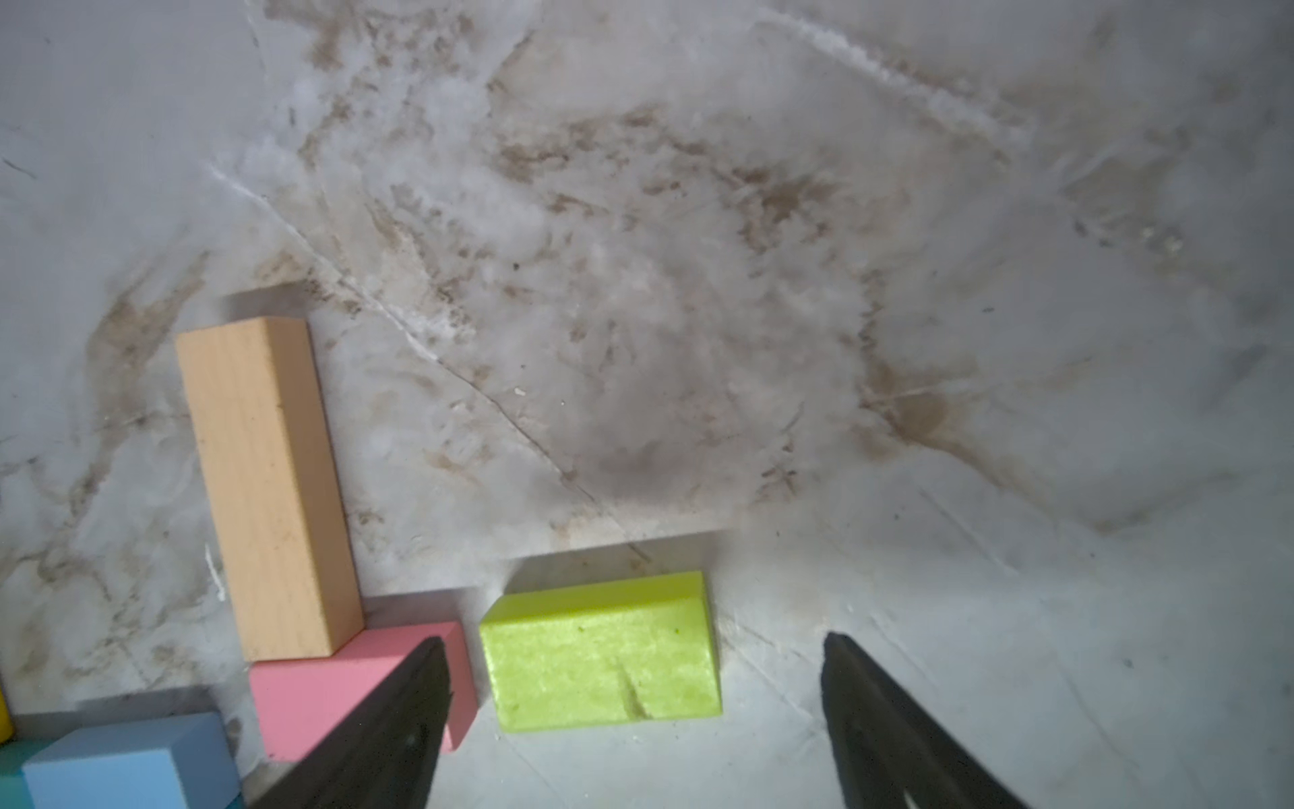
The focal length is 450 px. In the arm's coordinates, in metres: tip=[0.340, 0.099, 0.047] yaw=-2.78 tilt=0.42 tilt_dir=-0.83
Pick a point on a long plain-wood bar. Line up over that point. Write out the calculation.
Long plain-wood bar: pixel (265, 483)
Going straight down, the gripper lands at: (651, 616)
Offset right in the image ≈ -0.107 m
Offset up in the image ≈ 0.028 m
Image right, in the arm's axes = (cos(yaw), sin(yaw)) = (cos(-2.78), sin(-2.78)) = (-0.935, -0.354)
Image up, in the arm's axes = (-sin(yaw), cos(yaw)) = (0.354, -0.935)
Move = offset right × image right + offset up × image up = -0.107 × (-0.935, -0.354) + 0.028 × (0.354, -0.935) = (0.110, 0.012) m
New position = tip + move = (0.340, 0.099) + (0.110, 0.012) = (0.450, 0.111) m
Distance to move = √(0.110² + 0.012²) = 0.111 m
Lined up to begin with (within 0.02 m)? 0.111 ≥ 0.02, so no
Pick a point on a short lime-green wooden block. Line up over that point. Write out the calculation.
Short lime-green wooden block: pixel (604, 655)
Going straight down, the gripper lands at: (651, 616)
Offset right in the image ≈ -0.012 m
Offset up in the image ≈ -0.010 m
Image right, in the arm's axes = (cos(yaw), sin(yaw)) = (cos(-2.78), sin(-2.78)) = (-0.935, -0.354)
Image up, in the arm's axes = (-sin(yaw), cos(yaw)) = (0.354, -0.935)
Move = offset right × image right + offset up × image up = -0.012 × (-0.935, -0.354) + (-0.010) × (0.354, -0.935) = (0.008, 0.014) m
New position = tip + move = (0.340, 0.099) + (0.008, 0.014) = (0.348, 0.113) m
Distance to move = √(0.008² + 0.014²) = 0.016 m
Lined up to begin with (within 0.02 m)? 0.016 < 0.02, so yes
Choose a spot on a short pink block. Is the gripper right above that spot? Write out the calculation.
Short pink block: pixel (336, 691)
Going straight down, the gripper lands at: (651, 616)
Offset right in the image ≈ -0.088 m
Offset up in the image ≈ -0.027 m
Image right, in the arm's axes = (cos(yaw), sin(yaw)) = (cos(-2.78), sin(-2.78)) = (-0.935, -0.354)
Image up, in the arm's axes = (-sin(yaw), cos(yaw)) = (0.354, -0.935)
Move = offset right × image right + offset up × image up = -0.088 × (-0.935, -0.354) + (-0.027) × (0.354, -0.935) = (0.073, 0.056) m
New position = tip + move = (0.340, 0.099) + (0.073, 0.056) = (0.413, 0.155) m
Distance to move = √(0.073² + 0.056²) = 0.092 m
Lined up (within 0.02 m)? 0.092 ≥ 0.02, so no
